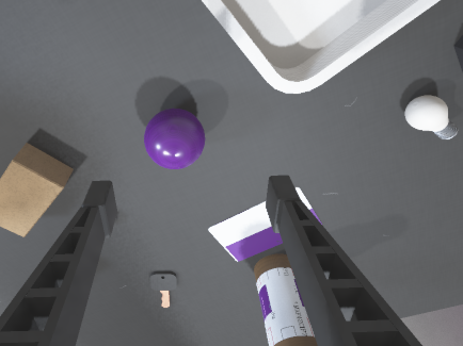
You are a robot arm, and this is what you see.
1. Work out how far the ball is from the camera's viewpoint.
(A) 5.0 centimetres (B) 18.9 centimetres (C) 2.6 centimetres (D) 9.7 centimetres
B
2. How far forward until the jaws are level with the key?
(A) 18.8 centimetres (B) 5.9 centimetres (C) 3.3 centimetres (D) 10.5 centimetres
D
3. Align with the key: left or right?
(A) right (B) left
B
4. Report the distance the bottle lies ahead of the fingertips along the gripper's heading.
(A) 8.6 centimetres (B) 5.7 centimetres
B
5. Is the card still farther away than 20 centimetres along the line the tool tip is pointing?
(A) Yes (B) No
B
